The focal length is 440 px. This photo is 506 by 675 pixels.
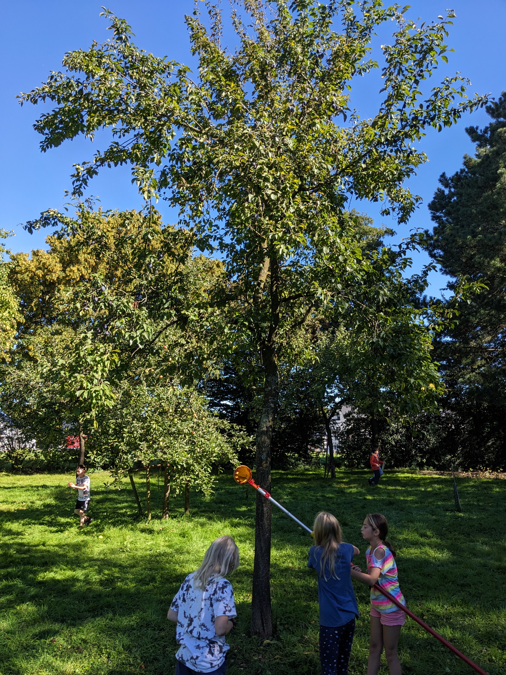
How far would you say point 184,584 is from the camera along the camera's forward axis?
3.06m

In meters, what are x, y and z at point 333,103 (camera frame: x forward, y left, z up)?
(7.07, -1.31, 3.80)

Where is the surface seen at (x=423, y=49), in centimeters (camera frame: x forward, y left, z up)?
(622, -243, 412)

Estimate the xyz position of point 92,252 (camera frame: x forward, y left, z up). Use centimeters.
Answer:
(683, 252, 134)

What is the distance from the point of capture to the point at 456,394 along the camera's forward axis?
20.2m

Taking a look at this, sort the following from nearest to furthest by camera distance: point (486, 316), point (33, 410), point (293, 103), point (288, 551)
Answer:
point (293, 103) < point (288, 551) < point (33, 410) < point (486, 316)

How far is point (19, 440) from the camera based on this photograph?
83.5 ft

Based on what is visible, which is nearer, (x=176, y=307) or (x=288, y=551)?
(x=176, y=307)

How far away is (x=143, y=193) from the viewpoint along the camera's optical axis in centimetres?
563

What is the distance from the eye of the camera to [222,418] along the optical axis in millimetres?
19062

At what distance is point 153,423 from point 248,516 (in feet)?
13.8

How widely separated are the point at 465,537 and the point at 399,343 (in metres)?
7.19

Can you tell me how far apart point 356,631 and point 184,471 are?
18.9ft

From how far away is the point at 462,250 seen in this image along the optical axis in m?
17.6

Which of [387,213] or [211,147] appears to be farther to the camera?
[387,213]

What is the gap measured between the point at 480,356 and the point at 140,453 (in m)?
14.0

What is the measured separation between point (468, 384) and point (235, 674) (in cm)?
1436

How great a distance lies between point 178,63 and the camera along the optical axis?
613 cm

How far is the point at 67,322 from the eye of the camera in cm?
592

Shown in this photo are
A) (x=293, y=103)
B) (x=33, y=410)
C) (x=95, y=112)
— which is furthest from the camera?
(x=33, y=410)

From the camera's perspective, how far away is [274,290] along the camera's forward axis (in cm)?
704

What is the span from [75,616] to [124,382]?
574 centimetres

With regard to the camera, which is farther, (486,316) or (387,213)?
(486,316)
